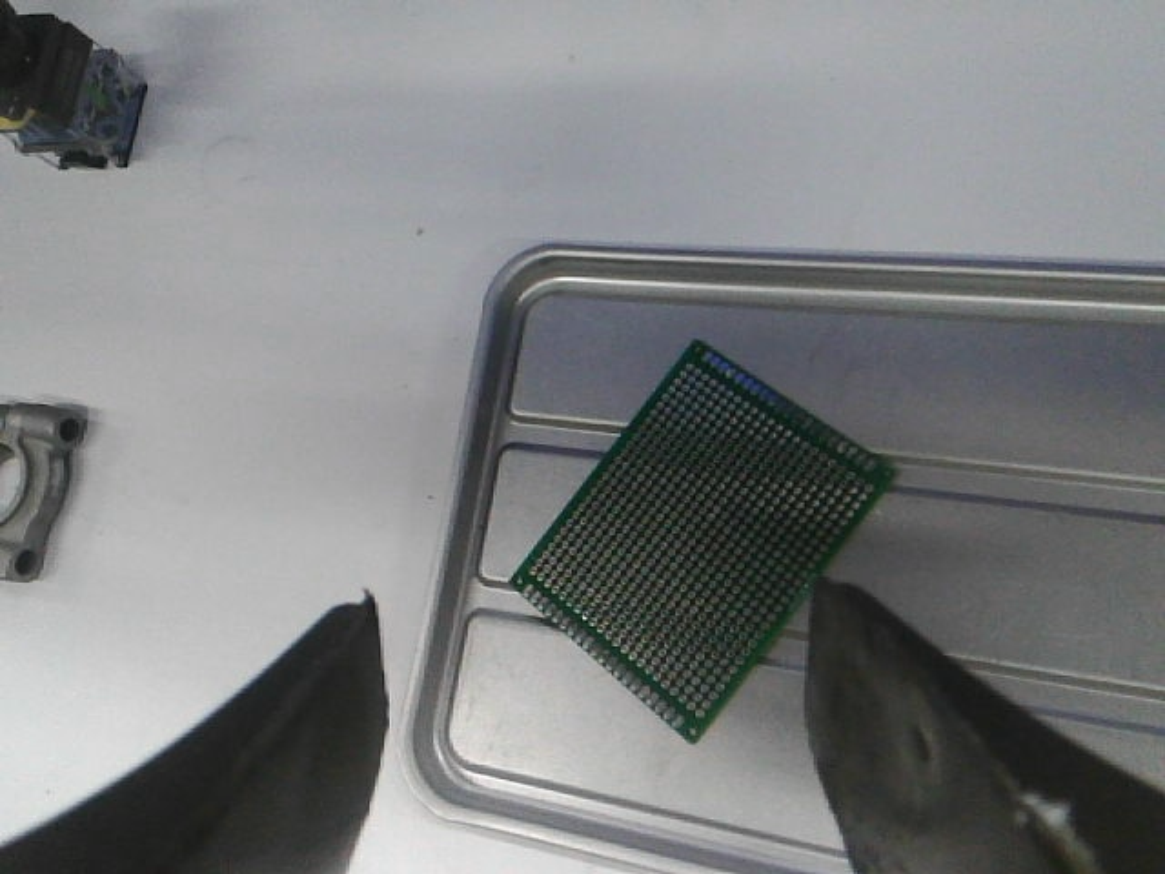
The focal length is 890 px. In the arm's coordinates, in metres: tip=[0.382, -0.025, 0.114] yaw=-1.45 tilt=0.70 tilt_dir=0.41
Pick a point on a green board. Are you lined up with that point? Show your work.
Green board: pixel (701, 528)
Where the gripper would land, going straight down: (700, 677)
Offset right in the picture ≈ 0.002 m
Offset up in the picture ≈ 0.035 m
Picture right, in the arm's axes = (cos(yaw), sin(yaw)) = (cos(-1.45), sin(-1.45)) = (0.121, -0.993)
Picture up, in the arm's axes = (-sin(yaw), cos(yaw)) = (0.993, 0.121)
Move = offset right × picture right + offset up × picture up = 0.002 × (0.121, -0.993) + 0.035 × (0.993, 0.121) = (0.035, 0.002) m
New position = tip + move = (0.382, -0.025) + (0.035, 0.002) = (0.417, -0.023) m
Distance to move = √(0.035² + 0.002²) = 0.035 m
Lined up (within 0.02 m)? 0.035 ≥ 0.02, so no
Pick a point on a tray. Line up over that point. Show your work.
Tray: pixel (1005, 381)
Where the gripper would land, going straight down: (700, 677)
Offset right in the picture ≈ 0.077 m
Offset up in the picture ≈ 0.066 m
Picture right, in the arm's axes = (cos(yaw), sin(yaw)) = (cos(-1.45), sin(-1.45)) = (0.121, -0.993)
Picture up, in the arm's axes = (-sin(yaw), cos(yaw)) = (0.993, 0.121)
Move = offset right × picture right + offset up × picture up = 0.077 × (0.121, -0.993) + 0.066 × (0.993, 0.121) = (0.075, -0.068) m
New position = tip + move = (0.382, -0.025) + (0.075, -0.068) = (0.457, -0.093) m
Distance to move = √(0.075² + (-0.068)²) = 0.101 m
Lined up already (within 0.02 m)? 0.101 ≥ 0.02, so no
